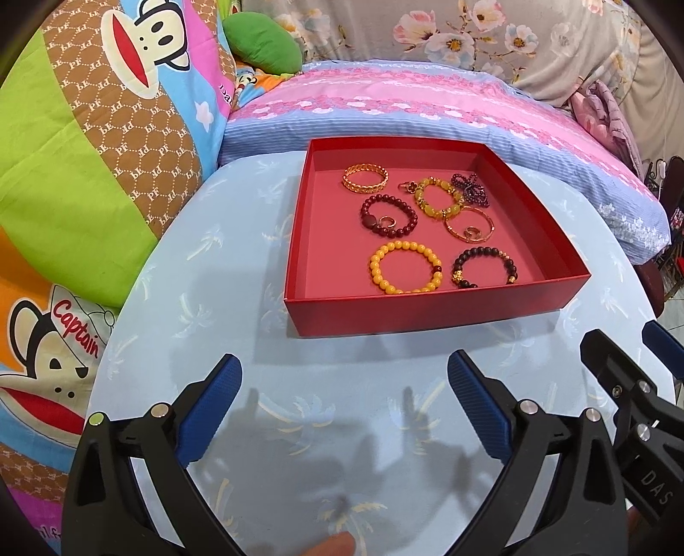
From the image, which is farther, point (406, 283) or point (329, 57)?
point (329, 57)

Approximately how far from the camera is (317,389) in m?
0.163

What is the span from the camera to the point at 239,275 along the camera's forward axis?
0.227m

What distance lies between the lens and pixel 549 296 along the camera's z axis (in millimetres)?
159

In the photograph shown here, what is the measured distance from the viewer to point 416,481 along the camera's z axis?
120mm

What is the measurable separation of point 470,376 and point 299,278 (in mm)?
136

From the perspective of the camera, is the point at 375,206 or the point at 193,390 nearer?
the point at 193,390

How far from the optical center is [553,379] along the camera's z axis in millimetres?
146

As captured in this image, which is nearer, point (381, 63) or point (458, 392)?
point (458, 392)

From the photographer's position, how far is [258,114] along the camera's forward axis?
1.401 feet

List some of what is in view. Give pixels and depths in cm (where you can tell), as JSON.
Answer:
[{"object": "amber bracelet", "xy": [438, 197]}, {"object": "thin gold bangle", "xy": [469, 223]}, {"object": "table", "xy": [222, 274], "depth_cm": 22.8}, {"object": "maroon bead bracelet", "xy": [387, 215]}, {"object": "yellow bead bracelet", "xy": [405, 267]}, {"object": "red shallow box", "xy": [427, 314], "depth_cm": 16.4}]

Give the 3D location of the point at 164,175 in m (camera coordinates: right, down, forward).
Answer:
(-0.232, -0.134, 0.268)

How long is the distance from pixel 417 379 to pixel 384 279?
8.6 cm

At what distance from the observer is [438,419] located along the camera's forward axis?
14.5 cm

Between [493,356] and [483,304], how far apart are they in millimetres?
46

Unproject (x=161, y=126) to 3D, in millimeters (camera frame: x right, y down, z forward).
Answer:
(-242, -203, 246)

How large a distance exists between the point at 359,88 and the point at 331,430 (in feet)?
2.235

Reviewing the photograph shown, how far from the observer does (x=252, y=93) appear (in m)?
0.513
